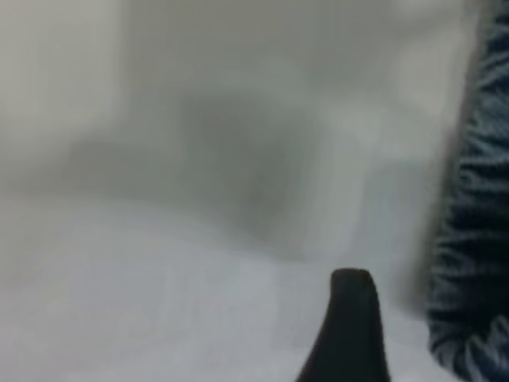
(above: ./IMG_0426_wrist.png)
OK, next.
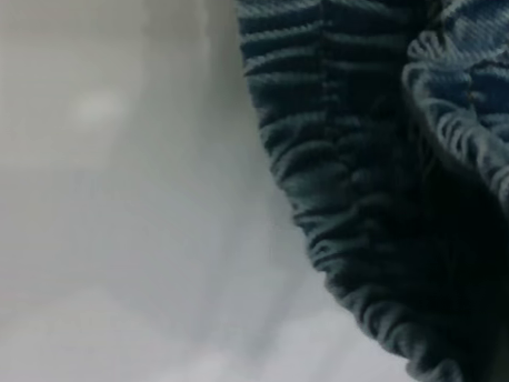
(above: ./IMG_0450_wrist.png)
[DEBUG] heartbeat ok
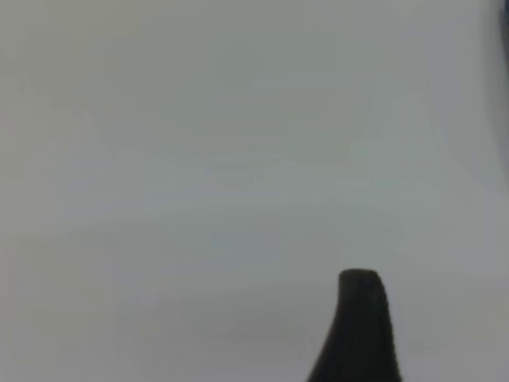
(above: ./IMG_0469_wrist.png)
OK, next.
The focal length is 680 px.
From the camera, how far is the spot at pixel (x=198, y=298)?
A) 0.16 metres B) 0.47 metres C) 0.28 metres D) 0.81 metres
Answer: B)
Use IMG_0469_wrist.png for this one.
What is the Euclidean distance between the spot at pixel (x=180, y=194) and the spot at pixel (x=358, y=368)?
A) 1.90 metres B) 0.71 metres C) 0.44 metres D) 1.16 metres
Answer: C)
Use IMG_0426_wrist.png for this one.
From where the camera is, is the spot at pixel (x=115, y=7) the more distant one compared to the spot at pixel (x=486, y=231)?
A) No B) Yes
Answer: A)
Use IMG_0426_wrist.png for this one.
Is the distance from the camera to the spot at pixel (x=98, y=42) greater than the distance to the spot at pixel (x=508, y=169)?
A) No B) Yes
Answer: A)
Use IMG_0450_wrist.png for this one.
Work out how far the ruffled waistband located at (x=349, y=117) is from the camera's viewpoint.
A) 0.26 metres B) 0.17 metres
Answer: B)
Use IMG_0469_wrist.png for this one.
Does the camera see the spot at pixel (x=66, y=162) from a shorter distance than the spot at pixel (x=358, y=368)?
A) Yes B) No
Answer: B)
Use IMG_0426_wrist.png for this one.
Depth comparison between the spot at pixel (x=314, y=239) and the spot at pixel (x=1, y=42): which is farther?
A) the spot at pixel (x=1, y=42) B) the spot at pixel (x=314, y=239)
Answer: B)
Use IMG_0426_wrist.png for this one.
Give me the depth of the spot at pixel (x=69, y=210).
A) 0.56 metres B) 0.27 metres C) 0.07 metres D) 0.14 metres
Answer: D)
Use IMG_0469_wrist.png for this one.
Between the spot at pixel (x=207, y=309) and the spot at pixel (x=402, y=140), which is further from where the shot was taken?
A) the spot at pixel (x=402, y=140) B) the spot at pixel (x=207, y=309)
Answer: A)
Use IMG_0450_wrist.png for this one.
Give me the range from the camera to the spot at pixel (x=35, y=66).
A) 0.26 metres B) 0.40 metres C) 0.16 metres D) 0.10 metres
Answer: C)
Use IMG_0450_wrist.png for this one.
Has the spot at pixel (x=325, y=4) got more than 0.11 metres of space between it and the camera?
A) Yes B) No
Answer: A)
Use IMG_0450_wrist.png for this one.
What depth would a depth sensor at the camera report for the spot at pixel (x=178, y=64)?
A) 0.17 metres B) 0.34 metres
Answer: A)
